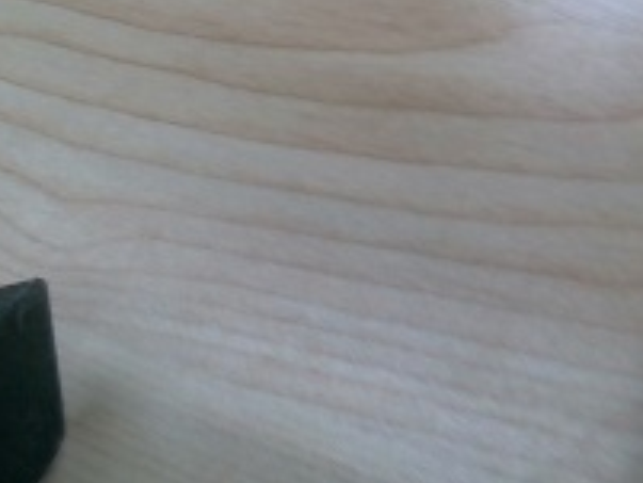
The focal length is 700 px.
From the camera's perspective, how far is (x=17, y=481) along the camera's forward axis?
75 mm

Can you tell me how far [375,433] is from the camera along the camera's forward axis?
9.6 centimetres

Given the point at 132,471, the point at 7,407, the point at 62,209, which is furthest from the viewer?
the point at 62,209

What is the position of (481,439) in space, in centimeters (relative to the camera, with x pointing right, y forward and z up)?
(2.2, 9.5, -2.7)

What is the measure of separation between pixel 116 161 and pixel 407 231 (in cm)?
5.1

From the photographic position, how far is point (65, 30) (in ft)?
0.440

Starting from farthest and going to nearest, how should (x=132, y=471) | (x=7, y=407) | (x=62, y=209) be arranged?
(x=62, y=209) → (x=132, y=471) → (x=7, y=407)

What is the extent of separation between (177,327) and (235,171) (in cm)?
2.9

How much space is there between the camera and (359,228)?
0.112 meters

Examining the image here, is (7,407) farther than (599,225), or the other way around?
(599,225)

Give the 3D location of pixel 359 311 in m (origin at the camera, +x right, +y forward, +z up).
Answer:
(0.006, 0.105, -0.011)

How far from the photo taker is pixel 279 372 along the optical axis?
101mm

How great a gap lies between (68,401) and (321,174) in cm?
5.3

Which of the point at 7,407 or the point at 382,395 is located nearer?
the point at 7,407

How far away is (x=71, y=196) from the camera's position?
0.380ft

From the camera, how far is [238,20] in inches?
5.30

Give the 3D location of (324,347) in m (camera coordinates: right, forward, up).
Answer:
(0.001, 0.102, -0.016)

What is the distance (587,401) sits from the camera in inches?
3.83

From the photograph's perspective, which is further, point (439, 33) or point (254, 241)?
point (439, 33)

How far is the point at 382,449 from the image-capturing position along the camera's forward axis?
0.311 feet

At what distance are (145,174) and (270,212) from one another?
2.3cm
